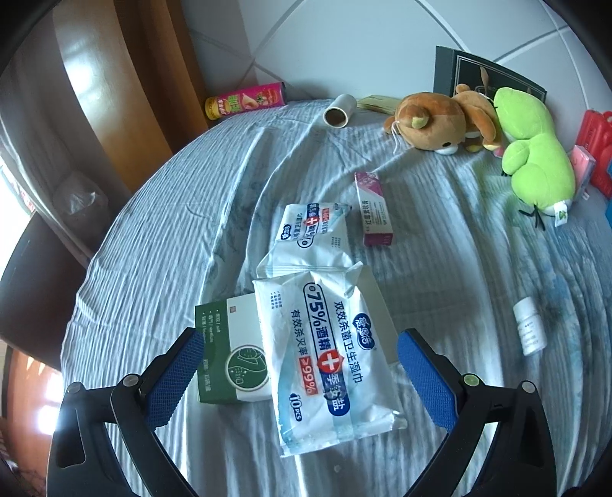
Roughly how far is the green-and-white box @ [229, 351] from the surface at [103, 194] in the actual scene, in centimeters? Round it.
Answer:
About 110 centimeters
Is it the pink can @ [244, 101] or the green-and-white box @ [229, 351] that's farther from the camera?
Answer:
The pink can
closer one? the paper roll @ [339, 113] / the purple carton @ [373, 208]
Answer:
The purple carton
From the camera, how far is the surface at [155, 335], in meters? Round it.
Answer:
About 0.20 meters
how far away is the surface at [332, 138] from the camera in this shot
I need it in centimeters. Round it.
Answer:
About 36 centimeters
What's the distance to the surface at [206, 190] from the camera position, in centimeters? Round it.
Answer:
About 32 centimeters
